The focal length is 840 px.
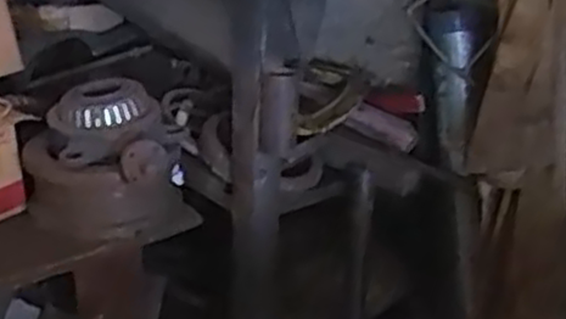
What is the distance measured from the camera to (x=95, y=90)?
1.21m

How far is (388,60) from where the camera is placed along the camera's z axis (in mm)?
1527

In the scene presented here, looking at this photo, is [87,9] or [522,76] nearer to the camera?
[522,76]

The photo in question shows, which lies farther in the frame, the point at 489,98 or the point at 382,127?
the point at 382,127

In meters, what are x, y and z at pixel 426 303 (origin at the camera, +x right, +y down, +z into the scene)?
(0.243, 0.244, 1.415)

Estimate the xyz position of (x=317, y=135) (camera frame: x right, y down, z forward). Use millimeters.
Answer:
(54, -38, 1335)

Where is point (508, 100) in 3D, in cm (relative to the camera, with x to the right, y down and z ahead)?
(29.1, -7.6, 108.8)

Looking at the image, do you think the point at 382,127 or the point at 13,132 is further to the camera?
the point at 382,127

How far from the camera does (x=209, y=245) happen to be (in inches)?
61.05

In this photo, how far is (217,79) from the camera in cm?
161.2

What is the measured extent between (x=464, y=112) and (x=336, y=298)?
1.311ft

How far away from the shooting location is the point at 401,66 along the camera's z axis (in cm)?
150.0

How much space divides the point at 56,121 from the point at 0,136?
0.255 ft

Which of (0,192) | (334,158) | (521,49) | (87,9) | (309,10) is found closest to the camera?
(521,49)

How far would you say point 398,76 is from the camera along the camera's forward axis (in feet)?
4.96

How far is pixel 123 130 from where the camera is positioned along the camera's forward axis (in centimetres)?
115.3

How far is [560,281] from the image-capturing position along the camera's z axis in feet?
3.94

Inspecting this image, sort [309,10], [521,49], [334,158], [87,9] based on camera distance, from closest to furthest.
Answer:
[521,49] < [334,158] < [309,10] < [87,9]

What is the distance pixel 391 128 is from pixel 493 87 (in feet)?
1.03

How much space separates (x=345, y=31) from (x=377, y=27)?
86 millimetres

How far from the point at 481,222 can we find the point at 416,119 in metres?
0.20

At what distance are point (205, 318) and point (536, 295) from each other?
1.967ft

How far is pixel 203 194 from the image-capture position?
1285 mm
